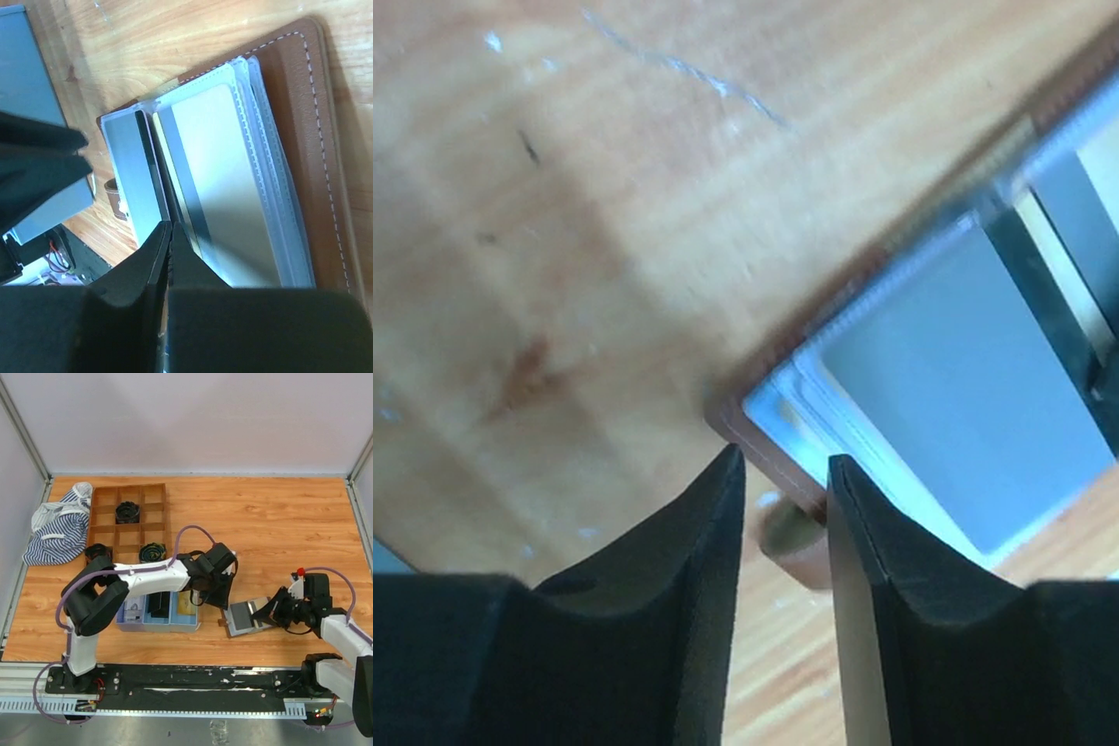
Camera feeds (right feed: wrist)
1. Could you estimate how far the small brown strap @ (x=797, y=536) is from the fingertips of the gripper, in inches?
1.7 in
